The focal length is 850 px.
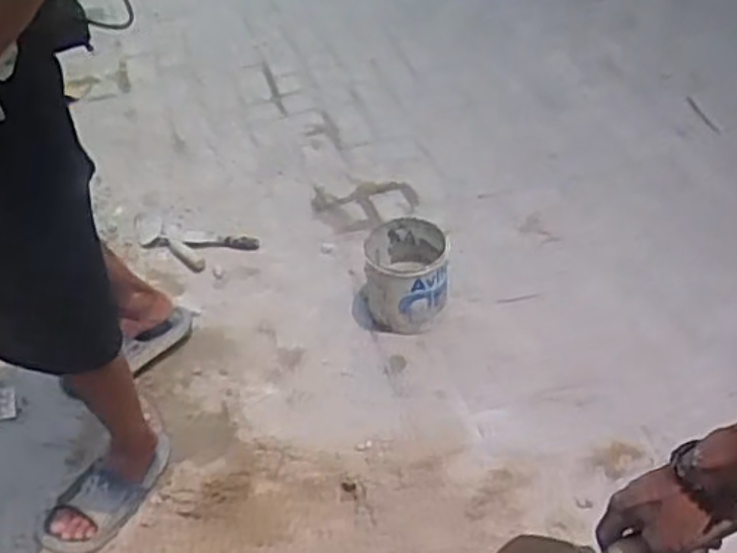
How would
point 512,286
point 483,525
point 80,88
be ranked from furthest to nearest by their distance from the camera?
point 80,88
point 512,286
point 483,525

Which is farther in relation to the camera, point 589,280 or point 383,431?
point 589,280

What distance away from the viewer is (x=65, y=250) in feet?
3.621

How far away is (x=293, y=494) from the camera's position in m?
1.557

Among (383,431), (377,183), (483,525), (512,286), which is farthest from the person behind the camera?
(377,183)

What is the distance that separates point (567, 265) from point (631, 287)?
0.498 ft

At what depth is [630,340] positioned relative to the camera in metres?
1.768

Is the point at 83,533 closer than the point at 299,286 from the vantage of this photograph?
Yes

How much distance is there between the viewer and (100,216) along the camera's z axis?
2038mm

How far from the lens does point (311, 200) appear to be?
210.1 cm

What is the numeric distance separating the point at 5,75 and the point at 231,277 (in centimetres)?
105.5

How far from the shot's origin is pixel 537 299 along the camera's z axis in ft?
6.079

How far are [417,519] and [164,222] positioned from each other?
3.210 ft

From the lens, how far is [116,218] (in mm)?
2045

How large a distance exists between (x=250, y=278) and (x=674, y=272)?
954 millimetres

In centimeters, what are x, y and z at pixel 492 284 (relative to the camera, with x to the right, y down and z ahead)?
(27.2, 1.8, 185.2)

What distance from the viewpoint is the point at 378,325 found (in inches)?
71.76

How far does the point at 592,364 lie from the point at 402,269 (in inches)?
17.29

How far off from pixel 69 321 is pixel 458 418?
0.774 meters

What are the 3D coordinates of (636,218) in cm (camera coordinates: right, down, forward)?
(63.2, -13.7, 197.8)

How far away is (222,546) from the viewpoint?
1457 millimetres

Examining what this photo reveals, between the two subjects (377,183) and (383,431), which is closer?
(383,431)

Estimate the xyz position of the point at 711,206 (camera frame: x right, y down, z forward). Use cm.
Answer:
(82.1, -16.7, 199.9)
